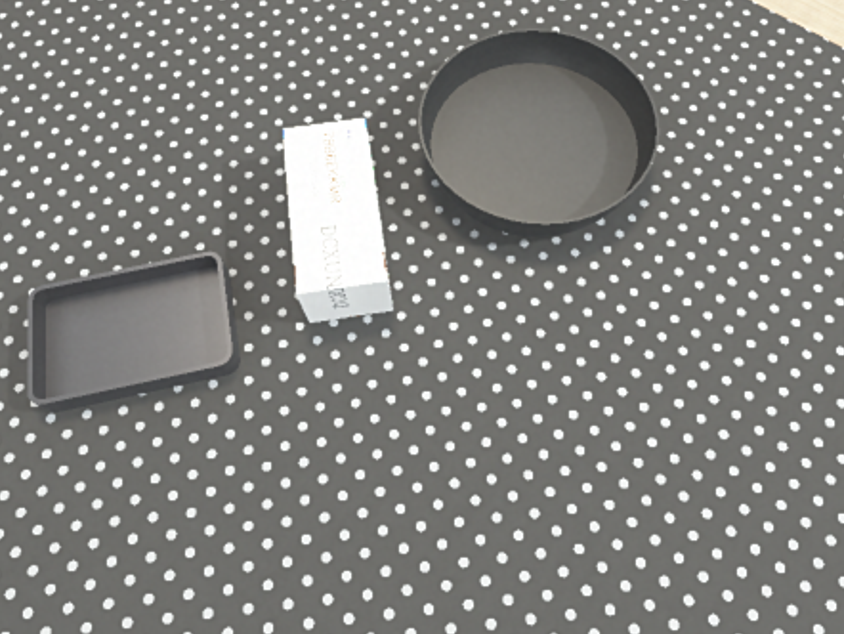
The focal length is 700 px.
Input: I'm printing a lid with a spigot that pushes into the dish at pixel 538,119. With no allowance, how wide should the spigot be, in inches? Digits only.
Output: 4.1
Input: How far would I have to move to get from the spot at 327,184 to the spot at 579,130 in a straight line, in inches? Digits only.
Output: 4.8
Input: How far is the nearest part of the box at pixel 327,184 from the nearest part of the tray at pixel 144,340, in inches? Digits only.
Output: 1.2
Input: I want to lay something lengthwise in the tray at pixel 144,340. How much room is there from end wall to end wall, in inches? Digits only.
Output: 3.0
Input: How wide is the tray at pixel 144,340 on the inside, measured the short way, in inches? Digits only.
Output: 1.9
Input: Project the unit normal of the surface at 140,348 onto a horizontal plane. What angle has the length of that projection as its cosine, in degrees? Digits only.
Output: 90
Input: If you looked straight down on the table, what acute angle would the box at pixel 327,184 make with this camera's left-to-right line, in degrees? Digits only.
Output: 82
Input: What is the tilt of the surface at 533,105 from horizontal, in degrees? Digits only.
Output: 0
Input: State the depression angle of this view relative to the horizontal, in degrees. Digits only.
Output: 67
